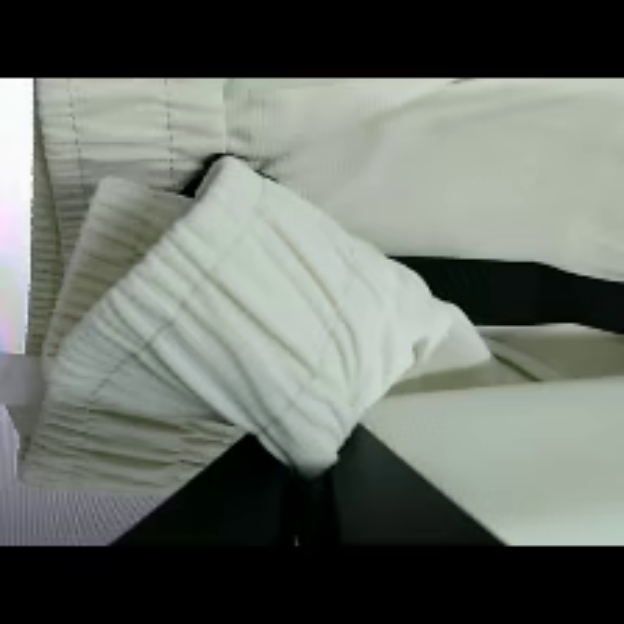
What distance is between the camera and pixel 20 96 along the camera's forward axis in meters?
0.206

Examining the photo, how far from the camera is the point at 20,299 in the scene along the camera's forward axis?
0.238 m

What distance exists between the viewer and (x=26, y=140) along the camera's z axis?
213 millimetres

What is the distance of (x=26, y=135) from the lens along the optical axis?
0.695ft

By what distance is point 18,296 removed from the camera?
237 millimetres

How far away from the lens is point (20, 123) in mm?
210
